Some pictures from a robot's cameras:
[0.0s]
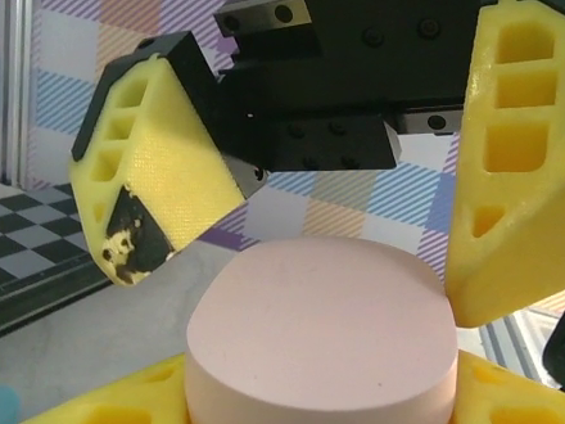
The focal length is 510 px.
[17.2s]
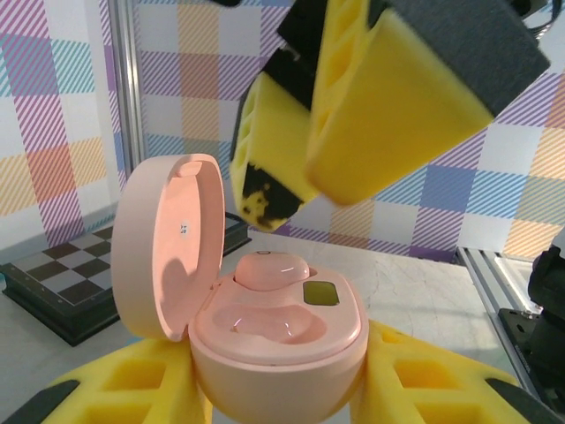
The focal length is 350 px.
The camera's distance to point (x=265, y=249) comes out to 26 inches.
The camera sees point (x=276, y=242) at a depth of 27 inches.
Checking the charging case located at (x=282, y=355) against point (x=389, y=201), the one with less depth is the charging case located at (x=282, y=355).
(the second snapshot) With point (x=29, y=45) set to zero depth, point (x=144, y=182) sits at -19 inches.
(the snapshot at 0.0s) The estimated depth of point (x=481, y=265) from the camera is 3 inches.
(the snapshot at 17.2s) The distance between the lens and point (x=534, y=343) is 16 inches.
